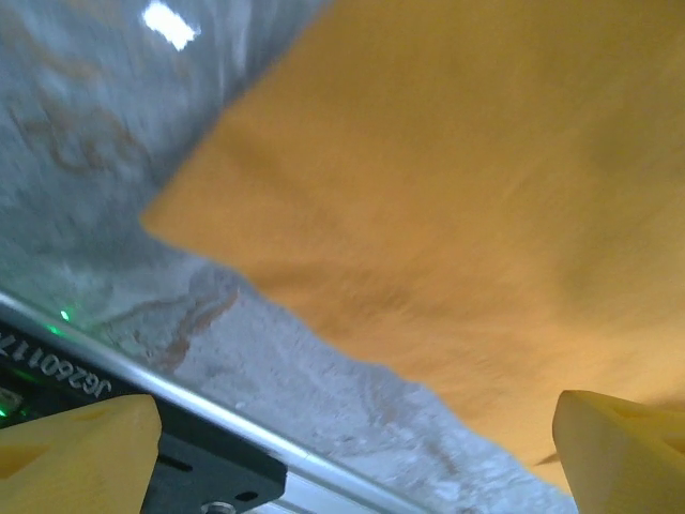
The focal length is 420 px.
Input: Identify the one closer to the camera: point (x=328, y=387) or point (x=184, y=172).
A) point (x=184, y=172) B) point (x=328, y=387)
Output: A
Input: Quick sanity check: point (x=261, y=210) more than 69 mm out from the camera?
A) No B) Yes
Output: B
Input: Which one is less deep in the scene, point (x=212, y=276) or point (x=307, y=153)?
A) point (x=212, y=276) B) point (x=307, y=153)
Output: B
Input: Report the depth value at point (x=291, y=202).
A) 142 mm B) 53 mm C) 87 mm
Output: C
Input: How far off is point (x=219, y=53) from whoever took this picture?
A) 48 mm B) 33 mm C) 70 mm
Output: C
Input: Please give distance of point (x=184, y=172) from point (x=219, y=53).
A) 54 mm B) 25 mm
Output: B
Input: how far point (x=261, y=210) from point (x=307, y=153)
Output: 17 mm
